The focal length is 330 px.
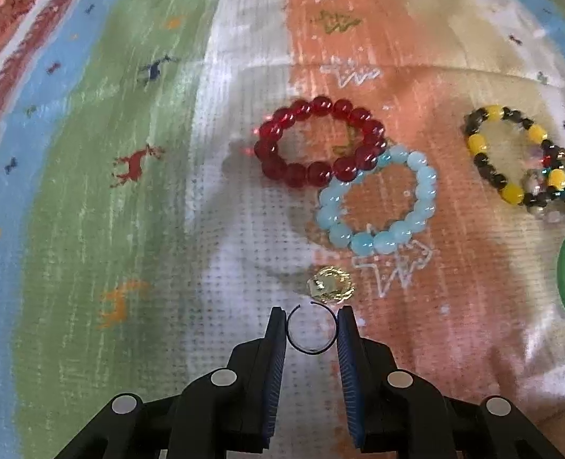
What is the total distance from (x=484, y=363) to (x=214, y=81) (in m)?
0.239

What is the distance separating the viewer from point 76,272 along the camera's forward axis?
0.159 metres

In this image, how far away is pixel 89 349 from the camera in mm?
141

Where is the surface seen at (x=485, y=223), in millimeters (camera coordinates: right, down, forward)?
(117, -4, 163)

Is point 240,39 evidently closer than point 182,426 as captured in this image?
No

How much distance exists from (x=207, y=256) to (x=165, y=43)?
0.192m

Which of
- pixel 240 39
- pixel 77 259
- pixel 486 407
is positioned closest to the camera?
pixel 486 407

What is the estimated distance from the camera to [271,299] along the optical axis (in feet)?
0.495

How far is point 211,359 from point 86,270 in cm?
8.8

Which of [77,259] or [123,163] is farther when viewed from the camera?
[123,163]

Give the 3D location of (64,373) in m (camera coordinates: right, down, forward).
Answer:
(-0.121, 0.076, 0.136)

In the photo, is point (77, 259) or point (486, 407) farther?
point (77, 259)

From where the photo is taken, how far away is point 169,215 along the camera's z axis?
169 millimetres

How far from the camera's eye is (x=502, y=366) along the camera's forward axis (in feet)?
0.431

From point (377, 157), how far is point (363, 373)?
0.135 metres

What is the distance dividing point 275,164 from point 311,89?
0.067m

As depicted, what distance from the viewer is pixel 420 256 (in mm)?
158

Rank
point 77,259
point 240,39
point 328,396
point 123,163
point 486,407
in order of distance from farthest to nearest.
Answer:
point 240,39 > point 123,163 > point 77,259 > point 328,396 > point 486,407

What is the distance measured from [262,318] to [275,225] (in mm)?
47

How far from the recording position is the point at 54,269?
160 mm

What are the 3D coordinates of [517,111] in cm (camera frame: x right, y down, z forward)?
(17.1, -9.0, 18.4)

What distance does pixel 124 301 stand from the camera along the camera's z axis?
15.1 cm

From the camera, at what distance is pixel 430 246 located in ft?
0.524
